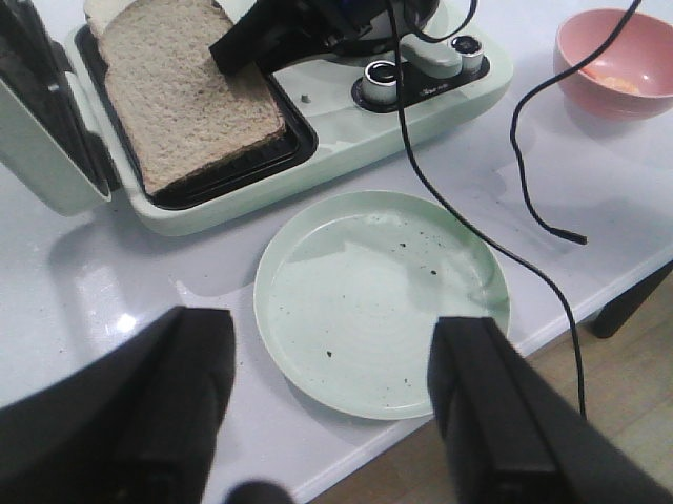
### Report the depth value at the spot at pixel (231, 206). Answer in mm.
386 mm

### How far from the camera would you say the spot at pixel (505, 246) is? Answer in mm.
426 mm

### If I'm looking through this camera, how far away is the spot at pixel (497, 343)? Answer in mm.
100 mm

### Can you see whether the spot at pixel (524, 135) or the spot at pixel (40, 312) is farther from the camera?
The spot at pixel (524, 135)

### Next: the spot at pixel (68, 250) or the spot at pixel (287, 415), which is closer to the camera?
The spot at pixel (287, 415)

